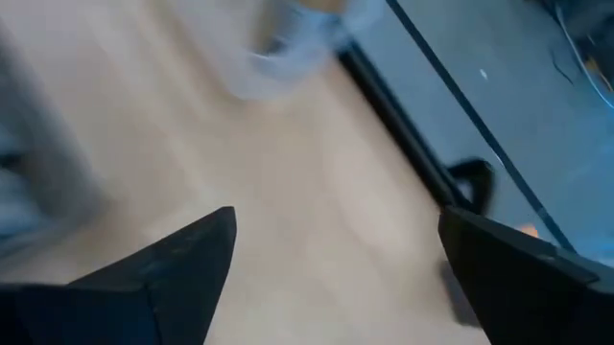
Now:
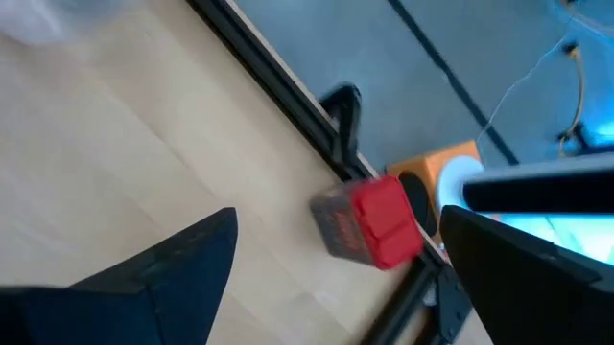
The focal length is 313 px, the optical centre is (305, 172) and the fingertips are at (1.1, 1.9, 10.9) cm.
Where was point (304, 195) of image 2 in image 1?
[433, 256]
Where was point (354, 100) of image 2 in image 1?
[488, 173]
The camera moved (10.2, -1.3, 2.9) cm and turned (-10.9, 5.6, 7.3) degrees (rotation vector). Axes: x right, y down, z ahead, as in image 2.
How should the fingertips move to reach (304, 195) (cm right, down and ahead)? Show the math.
In image 1: (433, 256)
Lens distortion: small
With the camera's turn undone = (433, 256) rotated by (10.9, -5.6, -7.3) degrees = (401, 179)
Disparity in x = 401 - 304 = 97 px
Pixels from centre = 401 - 305 = 96 px
Depth = (focal length · move right - pixels from centre · move ahead) / disparity = (313 · 10.2 - 96 · 2.9) / 97 = (3192.6 - 278.4) / 97 = 2914.2 / 97 = 30.0 cm
Right of the camera = (x - centre x) · depth / focal length = (304 - 305) · 30.0 / 313 = -0.1 cm
Down from the camera = (y - centre y) · depth / focal length = (195 - 172) · 30.0 / 313 = 2.2 cm
Offset = (right, down, depth) - fingertips = (-0.1, 2.2, 30.0) - (1.1, 1.9, 10.9) = (-1.2, 0.3, 19.1) cm
If I closed now, would that point be between the fingertips? no
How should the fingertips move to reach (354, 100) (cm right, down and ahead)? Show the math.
In image 1: (488, 173)
Lens distortion: small
With the camera's turn undone = (488, 173) rotated by (10.9, -5.6, -7.3) degrees = (448, 93)
Disparity in x = 448 - 354 = 94 px
Pixels from centre = 448 - 305 = 143 px
Depth = (focal length · move right - pixels from centre · move ahead) / disparity = (313 · 10.2 - 143 · 2.9) / 94 = (3192.6 - 414.7) / 94 = 2777.9 / 94 = 29.6 cm
Right of the camera = (x - centre x) · depth / focal length = (354 - 305) · 29.6 / 313 = 4.6 cm
Down from the camera = (y - centre y) · depth / focal length = (100 - 172) · 29.6 / 313 = -6.8 cm
Offset = (right, down, depth) - fingertips = (4.6, -6.8, 29.6) - (1.1, 1.9, 10.9) = (3.5, -8.7, 18.7) cm
If I closed now, would that point be between the fingertips? no
